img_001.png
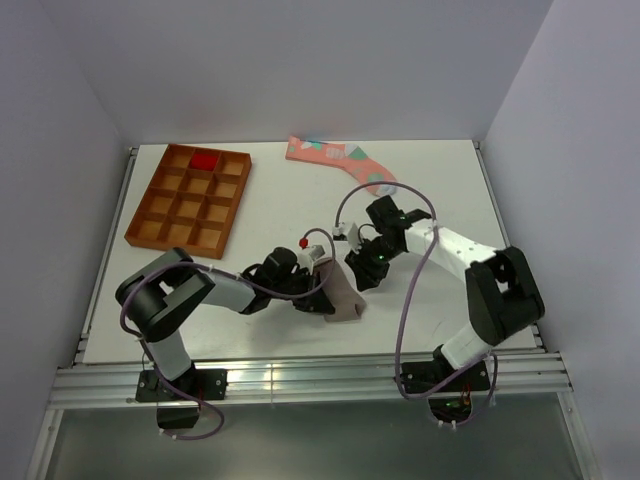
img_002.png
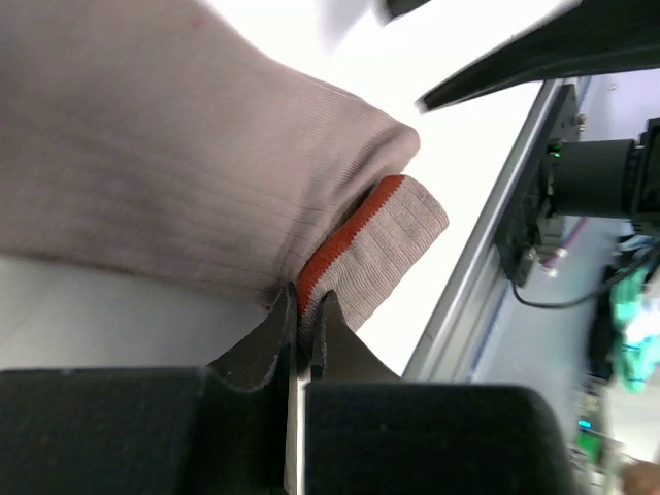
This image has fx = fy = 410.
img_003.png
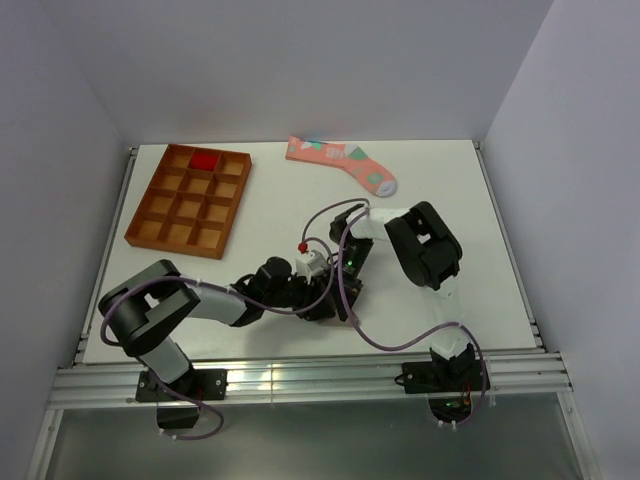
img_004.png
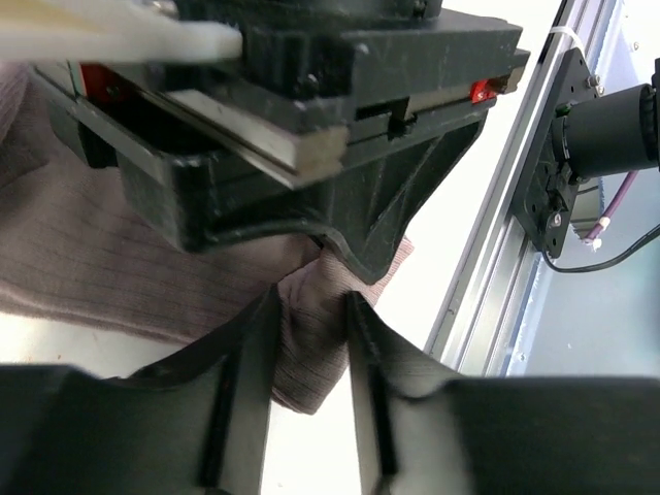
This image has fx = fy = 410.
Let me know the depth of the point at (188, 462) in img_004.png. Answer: 64 millimeters
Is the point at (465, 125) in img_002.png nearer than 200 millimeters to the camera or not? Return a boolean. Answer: false
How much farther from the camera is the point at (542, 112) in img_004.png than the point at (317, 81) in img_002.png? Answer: 176 millimeters
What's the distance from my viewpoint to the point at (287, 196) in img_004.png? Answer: 82 millimeters
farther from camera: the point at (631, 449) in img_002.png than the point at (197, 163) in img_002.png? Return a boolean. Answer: true
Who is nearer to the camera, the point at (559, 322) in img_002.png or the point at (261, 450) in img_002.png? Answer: the point at (261, 450) in img_002.png
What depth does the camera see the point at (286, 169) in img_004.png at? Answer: 49 millimeters
